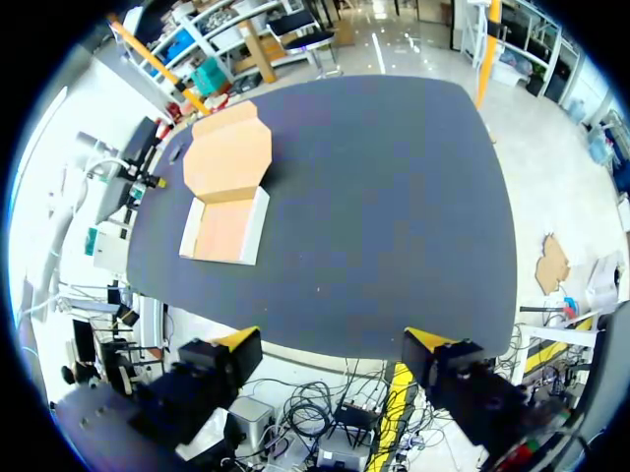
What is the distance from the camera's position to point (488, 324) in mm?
244

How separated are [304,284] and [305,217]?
0.117 metres

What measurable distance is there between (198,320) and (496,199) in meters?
1.736

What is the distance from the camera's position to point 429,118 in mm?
349

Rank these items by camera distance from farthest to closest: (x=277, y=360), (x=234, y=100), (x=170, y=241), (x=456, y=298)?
(x=234, y=100), (x=277, y=360), (x=170, y=241), (x=456, y=298)

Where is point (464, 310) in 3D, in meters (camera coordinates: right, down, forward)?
(0.209, 0.090, 0.262)

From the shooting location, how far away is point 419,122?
0.352 m

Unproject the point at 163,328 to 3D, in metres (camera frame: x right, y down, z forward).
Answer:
(-1.522, 0.704, 1.348)

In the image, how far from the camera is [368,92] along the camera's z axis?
15.97 inches

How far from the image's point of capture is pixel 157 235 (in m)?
0.483

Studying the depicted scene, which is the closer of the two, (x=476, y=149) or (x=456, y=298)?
(x=456, y=298)

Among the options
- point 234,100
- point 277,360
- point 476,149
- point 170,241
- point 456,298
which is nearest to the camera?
point 456,298

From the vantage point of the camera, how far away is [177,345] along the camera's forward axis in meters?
1.274

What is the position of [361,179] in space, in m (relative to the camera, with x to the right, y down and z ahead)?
(0.058, -0.131, 0.350)

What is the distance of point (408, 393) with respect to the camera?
32.16 inches

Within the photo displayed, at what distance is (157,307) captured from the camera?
1240 millimetres

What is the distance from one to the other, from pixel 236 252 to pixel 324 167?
237 mm

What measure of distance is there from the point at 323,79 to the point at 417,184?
0.465 metres

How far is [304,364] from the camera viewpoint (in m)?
0.963

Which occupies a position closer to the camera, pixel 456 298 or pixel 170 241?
pixel 456 298

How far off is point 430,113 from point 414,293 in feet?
1.312

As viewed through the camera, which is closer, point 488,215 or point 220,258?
point 488,215

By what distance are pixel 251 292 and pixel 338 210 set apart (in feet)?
0.699
